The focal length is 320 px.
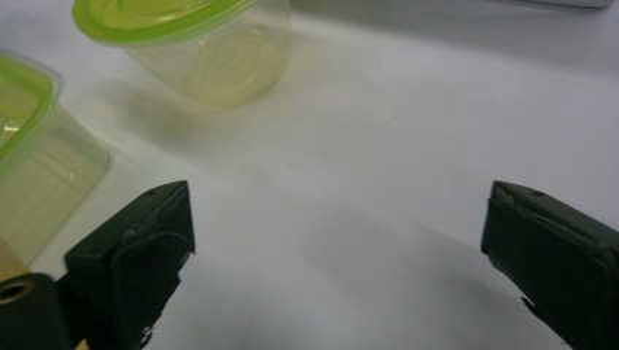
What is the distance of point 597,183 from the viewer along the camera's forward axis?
0.117 meters

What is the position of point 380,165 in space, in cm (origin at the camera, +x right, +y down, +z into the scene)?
(3.2, -0.4, 14.2)

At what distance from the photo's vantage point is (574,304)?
6.2cm

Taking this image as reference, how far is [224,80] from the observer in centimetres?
19.3

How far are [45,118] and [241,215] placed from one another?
172 millimetres

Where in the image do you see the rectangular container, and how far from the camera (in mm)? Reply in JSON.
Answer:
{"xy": [28, 159], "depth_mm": 203}

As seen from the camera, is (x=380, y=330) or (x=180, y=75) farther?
(x=180, y=75)

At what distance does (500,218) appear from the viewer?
0.081m

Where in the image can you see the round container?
(197, 44)

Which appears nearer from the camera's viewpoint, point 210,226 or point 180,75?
point 210,226

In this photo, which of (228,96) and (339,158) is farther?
(228,96)

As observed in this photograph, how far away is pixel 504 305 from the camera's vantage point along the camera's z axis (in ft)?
0.350

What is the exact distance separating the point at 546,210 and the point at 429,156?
7.0 cm

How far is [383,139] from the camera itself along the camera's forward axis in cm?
14.8

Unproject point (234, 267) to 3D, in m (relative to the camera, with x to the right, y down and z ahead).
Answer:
(-0.032, 0.040, 0.136)

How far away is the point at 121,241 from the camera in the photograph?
62mm

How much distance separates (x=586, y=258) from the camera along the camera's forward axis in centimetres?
5.9

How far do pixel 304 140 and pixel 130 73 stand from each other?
5.78 inches

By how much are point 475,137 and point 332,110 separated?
0.223ft
